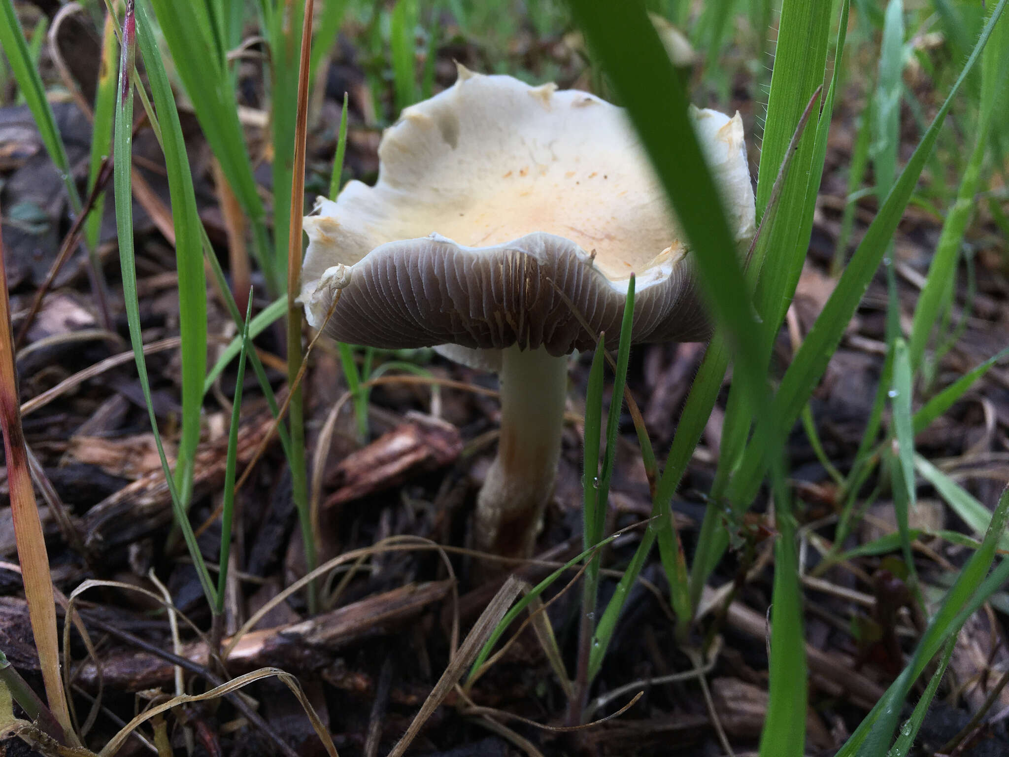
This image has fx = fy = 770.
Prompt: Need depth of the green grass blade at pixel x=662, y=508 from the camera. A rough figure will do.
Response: 0.09 m

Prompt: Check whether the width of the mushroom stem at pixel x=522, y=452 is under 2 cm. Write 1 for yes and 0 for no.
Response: 1

